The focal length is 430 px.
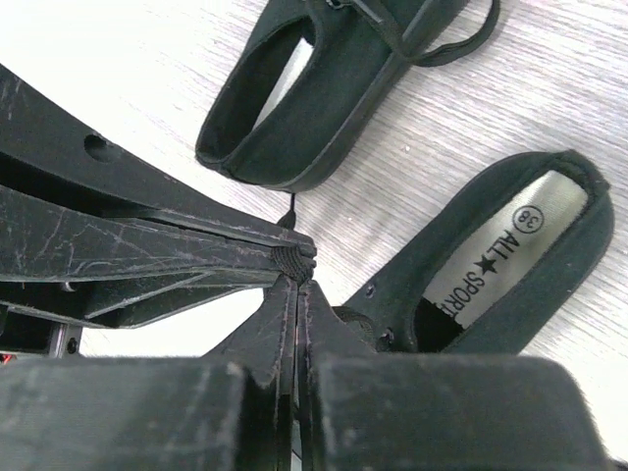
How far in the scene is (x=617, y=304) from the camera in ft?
0.648

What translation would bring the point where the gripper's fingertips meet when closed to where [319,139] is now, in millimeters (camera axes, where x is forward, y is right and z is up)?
(79, 9, 69)

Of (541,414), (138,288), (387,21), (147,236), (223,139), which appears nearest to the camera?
(541,414)

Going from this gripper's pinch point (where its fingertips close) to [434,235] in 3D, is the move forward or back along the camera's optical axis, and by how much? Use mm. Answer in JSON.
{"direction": "forward", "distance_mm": 35}

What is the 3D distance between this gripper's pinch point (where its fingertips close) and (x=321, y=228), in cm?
12.2

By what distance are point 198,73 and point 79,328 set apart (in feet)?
0.730

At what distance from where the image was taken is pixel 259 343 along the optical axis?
3.30 inches

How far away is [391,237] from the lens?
248 millimetres

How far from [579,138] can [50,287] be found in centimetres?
22.8

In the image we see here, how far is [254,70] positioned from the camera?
22.0 centimetres

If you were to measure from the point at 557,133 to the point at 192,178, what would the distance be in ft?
0.781

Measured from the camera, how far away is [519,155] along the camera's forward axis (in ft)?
0.571

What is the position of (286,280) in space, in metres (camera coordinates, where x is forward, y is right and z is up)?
(0.135, -0.009, -0.014)

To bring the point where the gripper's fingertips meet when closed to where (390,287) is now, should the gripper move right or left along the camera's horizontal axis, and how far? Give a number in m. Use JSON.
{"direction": "right", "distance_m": 0.040}

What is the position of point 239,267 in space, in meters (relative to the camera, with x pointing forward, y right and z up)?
(0.135, -0.024, -0.010)

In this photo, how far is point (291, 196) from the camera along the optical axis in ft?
0.896

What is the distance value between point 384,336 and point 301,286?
74 mm

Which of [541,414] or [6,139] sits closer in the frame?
[541,414]

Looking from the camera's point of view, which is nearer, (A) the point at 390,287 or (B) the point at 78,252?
(B) the point at 78,252

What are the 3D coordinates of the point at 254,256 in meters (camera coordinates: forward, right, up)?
(0.139, -0.020, -0.007)

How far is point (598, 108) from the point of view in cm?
19.9

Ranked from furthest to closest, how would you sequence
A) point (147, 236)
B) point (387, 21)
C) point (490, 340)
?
1. point (387, 21)
2. point (490, 340)
3. point (147, 236)

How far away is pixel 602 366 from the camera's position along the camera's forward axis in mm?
201

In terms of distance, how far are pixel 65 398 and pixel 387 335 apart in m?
0.167

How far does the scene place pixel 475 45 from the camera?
20.9 centimetres

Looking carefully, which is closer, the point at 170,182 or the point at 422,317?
the point at 170,182

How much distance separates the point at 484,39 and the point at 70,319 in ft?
0.707
